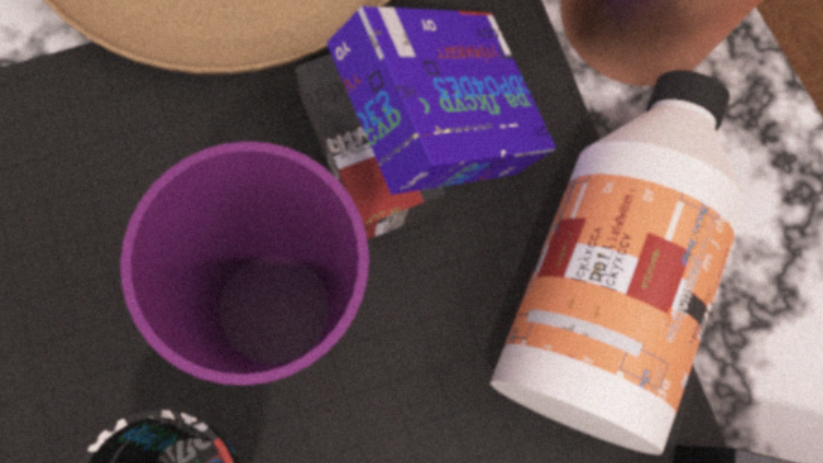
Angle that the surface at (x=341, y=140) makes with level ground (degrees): 0
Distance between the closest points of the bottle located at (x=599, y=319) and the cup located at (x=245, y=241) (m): 0.062
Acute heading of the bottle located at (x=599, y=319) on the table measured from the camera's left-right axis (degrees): 67
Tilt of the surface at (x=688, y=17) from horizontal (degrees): 90
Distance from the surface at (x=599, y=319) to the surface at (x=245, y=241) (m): 0.138
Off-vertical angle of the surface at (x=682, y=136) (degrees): 54
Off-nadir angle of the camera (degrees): 14
